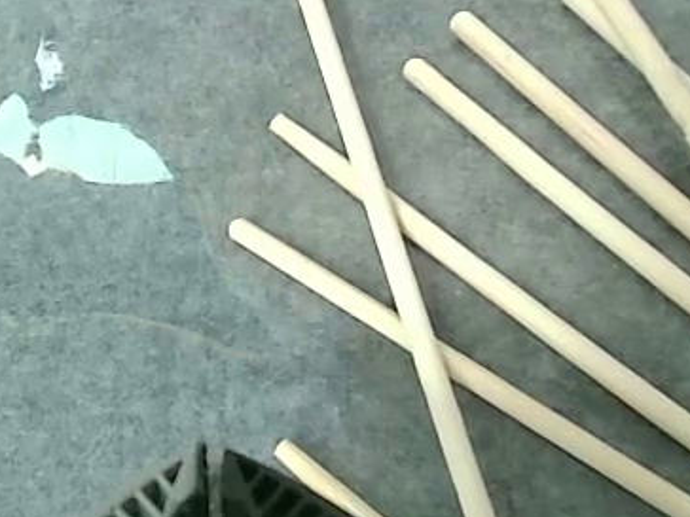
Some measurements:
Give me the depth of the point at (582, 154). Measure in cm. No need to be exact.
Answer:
Approximately 18cm.
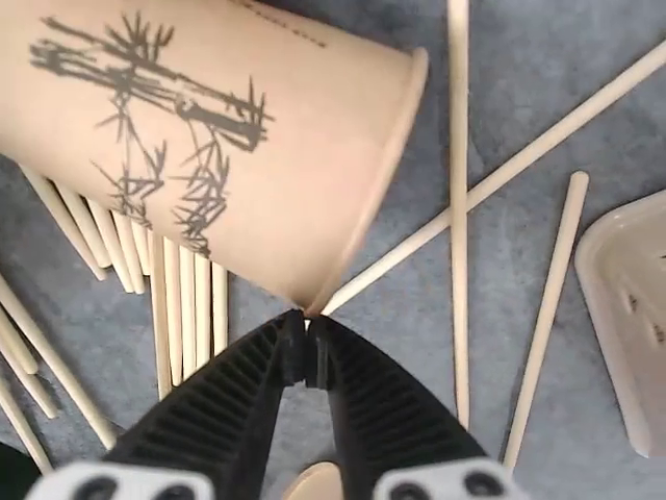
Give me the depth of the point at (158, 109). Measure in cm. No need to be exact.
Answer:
Approximately 10cm.
